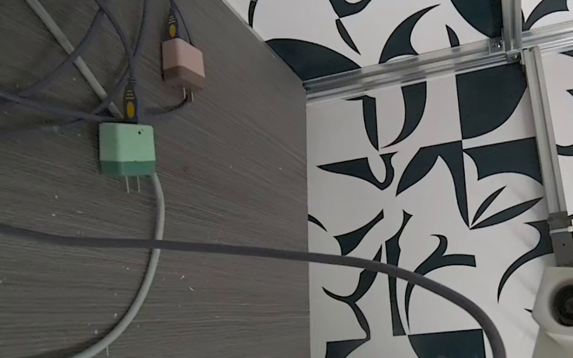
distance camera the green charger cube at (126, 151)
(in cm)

~44.7 centimetres

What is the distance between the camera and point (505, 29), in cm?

~69.1 centimetres

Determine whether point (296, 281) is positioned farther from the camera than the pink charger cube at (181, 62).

Yes

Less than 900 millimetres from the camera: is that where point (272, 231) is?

Yes

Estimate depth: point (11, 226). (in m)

~0.380 metres

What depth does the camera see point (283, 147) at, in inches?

~30.5 inches

